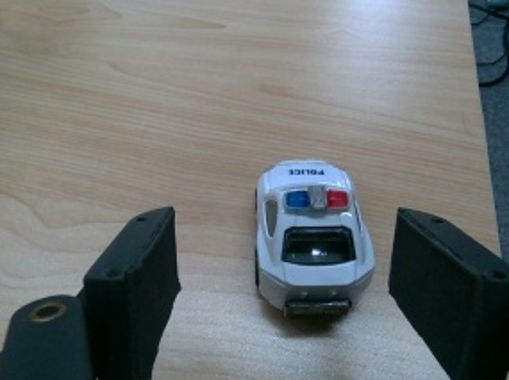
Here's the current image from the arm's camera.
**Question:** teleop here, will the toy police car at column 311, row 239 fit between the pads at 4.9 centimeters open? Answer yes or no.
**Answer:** Yes.

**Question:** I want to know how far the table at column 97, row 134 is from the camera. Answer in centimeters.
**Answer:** 19.9

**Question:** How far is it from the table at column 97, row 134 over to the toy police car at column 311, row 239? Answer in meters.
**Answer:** 0.131

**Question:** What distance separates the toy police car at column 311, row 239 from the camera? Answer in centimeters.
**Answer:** 13.0

